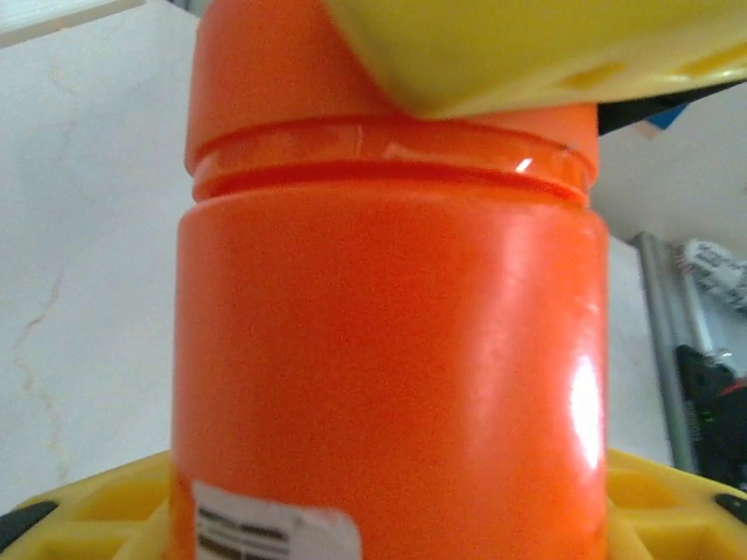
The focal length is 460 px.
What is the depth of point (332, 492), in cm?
5.0
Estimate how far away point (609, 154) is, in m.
0.60
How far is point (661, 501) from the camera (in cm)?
6.4
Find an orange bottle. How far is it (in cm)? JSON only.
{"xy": [385, 350], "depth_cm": 5.0}
